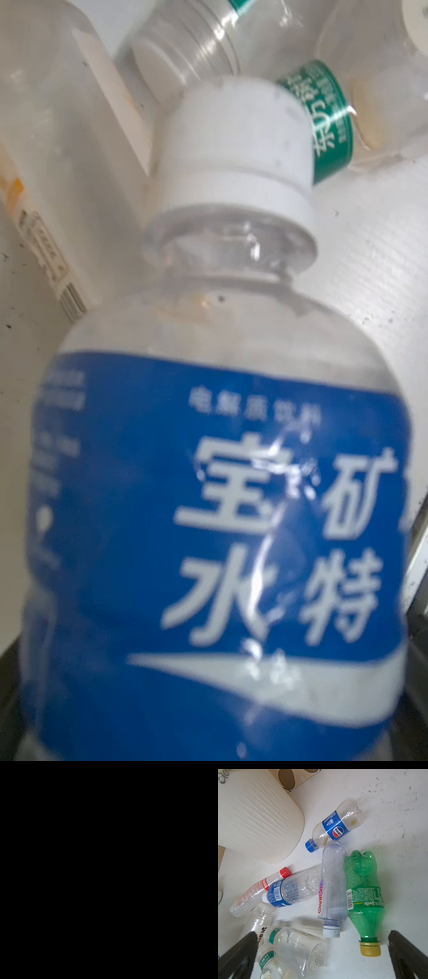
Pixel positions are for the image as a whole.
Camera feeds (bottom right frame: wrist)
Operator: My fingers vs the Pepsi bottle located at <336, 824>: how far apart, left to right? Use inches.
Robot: right by 1.3 in
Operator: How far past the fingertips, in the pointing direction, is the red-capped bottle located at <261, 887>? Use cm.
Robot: about 24.3 cm
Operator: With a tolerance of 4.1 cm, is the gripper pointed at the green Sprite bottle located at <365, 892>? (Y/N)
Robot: N
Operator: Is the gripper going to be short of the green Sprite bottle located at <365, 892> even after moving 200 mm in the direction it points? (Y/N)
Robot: N
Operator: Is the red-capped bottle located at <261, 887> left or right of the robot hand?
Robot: left
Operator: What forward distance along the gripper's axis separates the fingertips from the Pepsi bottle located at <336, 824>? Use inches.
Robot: about 9.4 in
